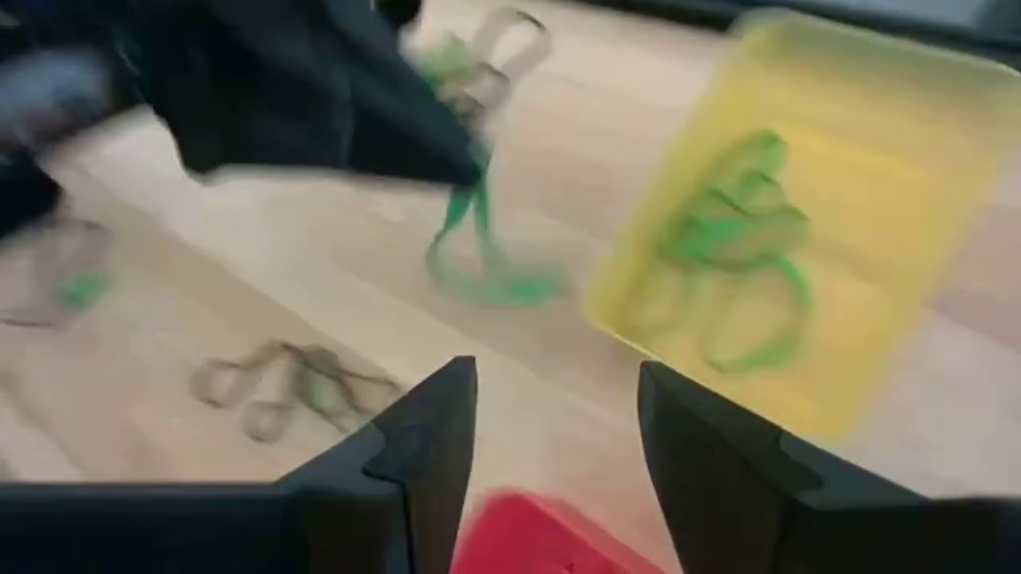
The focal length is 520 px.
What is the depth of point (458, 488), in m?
0.088
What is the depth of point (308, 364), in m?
0.369
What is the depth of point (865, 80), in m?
0.265
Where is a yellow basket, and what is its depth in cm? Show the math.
Location: (830, 190)
Endpoints: (683, 129), (939, 275)
Size in pixels = √((939 - 683)² + (275 - 129)²) = 295 px
Physical size ≈ 15.0 cm
Depth = focal length × physical size / size in pixels = 520 × 15.0 / 295 = 26.4 cm
